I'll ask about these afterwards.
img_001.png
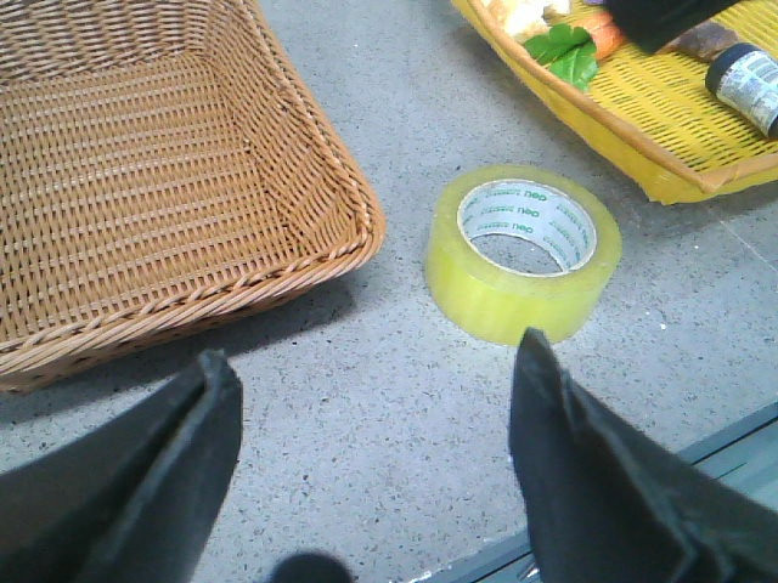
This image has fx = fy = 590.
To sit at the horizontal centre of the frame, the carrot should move left.
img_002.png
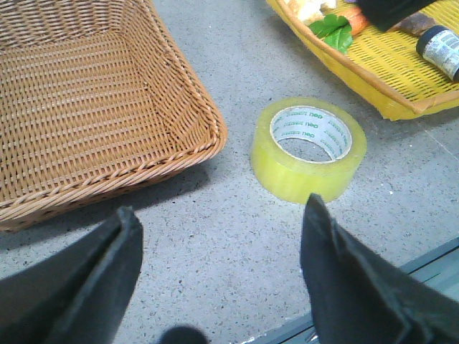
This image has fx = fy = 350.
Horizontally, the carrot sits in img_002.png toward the right.
